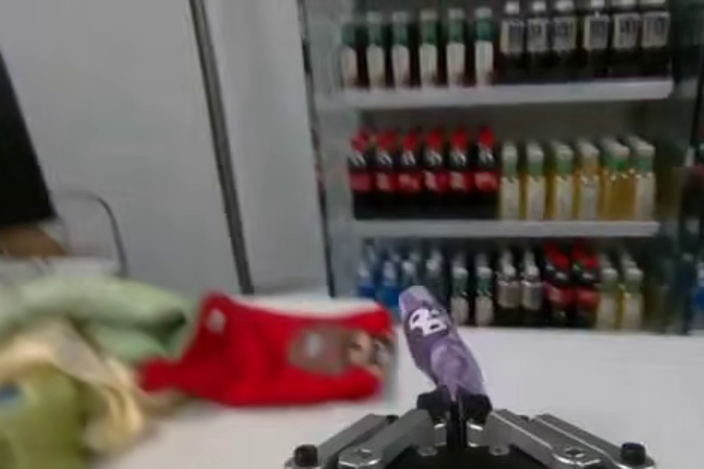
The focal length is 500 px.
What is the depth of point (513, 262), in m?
1.525
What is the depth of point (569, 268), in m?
1.476
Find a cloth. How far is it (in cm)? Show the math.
Location: (267, 357)
Edge pixels: (189, 347), (388, 362)
Apparent size = √((388 − 189)² + (362 − 347)²) = 200 px
Actual size ≈ 22.5 cm
Distance from the camera = focal length × actual size / apparent size = 500 × 22.5 / 200 = 56.2 cm
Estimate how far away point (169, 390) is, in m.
0.536
